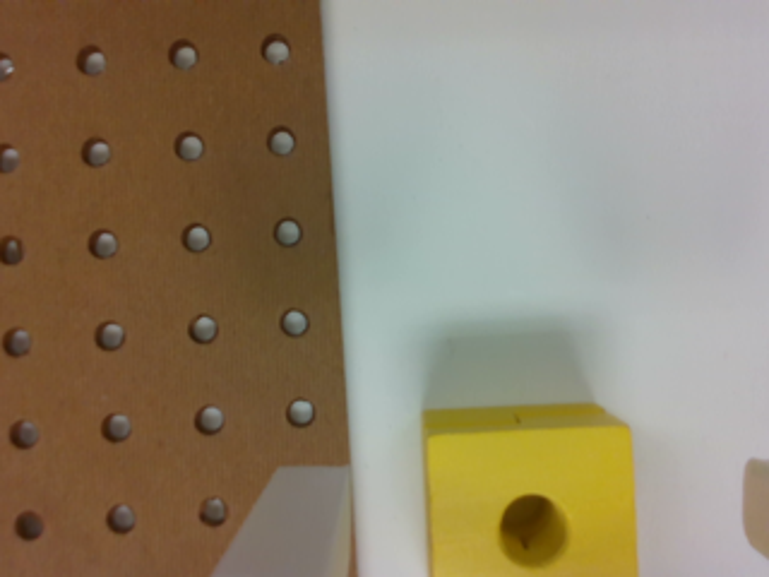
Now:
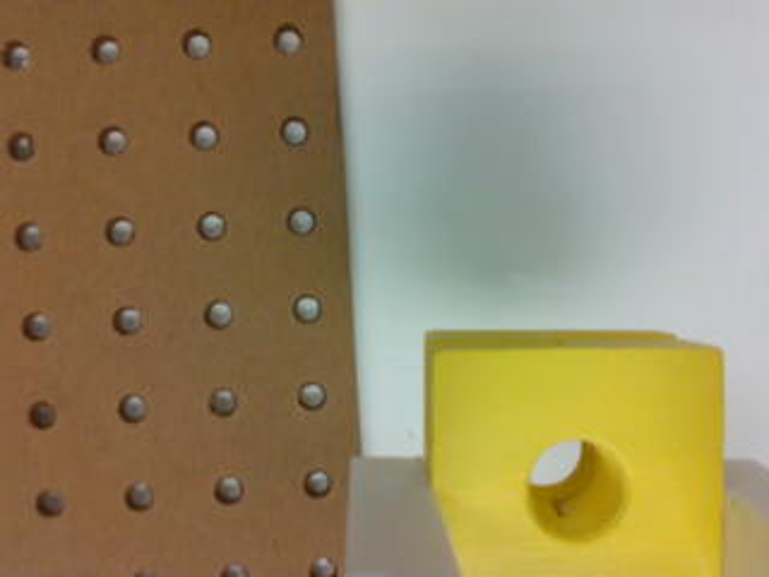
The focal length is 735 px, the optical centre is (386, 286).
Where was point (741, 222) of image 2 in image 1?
[742, 320]
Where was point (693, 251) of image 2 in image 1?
[694, 349]
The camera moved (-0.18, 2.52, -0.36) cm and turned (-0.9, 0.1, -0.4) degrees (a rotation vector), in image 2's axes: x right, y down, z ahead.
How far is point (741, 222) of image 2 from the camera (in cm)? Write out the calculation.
Match in image 1: (742, 320)
Lens distortion: small
Without the rotation = (742, 320) rotated by (0.9, -0.1, 0.4) degrees = (740, 311)
Disparity in y = 311 - 222 = 89 px
Pixels from centre = 311 - 286 = 25 px
Depth = (focal length * move down - pixels from centre * move ahead) / disparity = (735 * 2.52 - 25 * (-0.36)) / 89 = (1852.2 - (-9)) / 89 = 1861.2 / 89 = 20.9 cm
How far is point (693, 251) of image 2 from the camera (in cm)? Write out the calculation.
Match in image 1: (694, 349)
Lens distortion: small
Without the rotation = (694, 349) rotated by (0.9, -0.1, 0.4) degrees = (692, 339)
Disparity in y = 339 - 251 = 88 px
Pixels from centre = 339 - 286 = 53 px
Depth = (focal length * move down - pixels from centre * move ahead) / disparity = (735 * 2.52 - 53 * (-0.36)) / 88 = (1852.2 - (-19.08)) / 88 = 1871.28 / 88 = 21.3 cm
